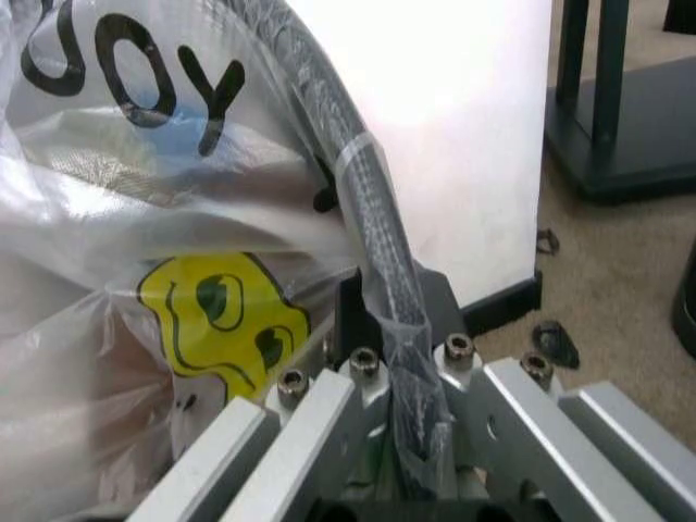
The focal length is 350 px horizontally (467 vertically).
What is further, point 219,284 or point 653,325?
point 653,325

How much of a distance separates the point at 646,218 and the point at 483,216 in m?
0.413

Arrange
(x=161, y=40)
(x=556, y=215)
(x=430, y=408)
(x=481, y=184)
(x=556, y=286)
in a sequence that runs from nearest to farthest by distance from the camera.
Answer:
(x=430, y=408), (x=161, y=40), (x=481, y=184), (x=556, y=286), (x=556, y=215)

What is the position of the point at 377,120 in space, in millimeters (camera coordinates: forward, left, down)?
(409, -39, -126)

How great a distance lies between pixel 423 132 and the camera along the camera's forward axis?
1.398 ft

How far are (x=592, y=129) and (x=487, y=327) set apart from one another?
18.33 inches

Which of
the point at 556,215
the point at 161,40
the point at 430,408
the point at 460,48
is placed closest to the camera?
the point at 430,408

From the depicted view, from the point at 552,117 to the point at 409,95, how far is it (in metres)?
0.601

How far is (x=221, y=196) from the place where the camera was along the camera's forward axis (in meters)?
0.137

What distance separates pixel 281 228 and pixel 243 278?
0.022 metres

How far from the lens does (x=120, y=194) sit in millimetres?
137

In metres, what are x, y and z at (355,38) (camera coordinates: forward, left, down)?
(0.371, -0.011, -0.179)

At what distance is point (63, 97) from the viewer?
5.08 inches

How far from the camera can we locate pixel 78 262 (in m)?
0.140

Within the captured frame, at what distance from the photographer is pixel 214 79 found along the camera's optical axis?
0.408 ft

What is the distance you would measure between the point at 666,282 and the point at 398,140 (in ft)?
1.593

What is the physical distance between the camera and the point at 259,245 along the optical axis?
0.141 m

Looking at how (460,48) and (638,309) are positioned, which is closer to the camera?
(460,48)

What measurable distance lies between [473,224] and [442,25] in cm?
20.4

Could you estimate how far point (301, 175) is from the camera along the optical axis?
13.5 centimetres

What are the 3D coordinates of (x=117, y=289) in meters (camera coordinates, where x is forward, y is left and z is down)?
(0.144, 0.093, 0.008)

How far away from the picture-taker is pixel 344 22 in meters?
0.363

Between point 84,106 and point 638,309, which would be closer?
point 84,106
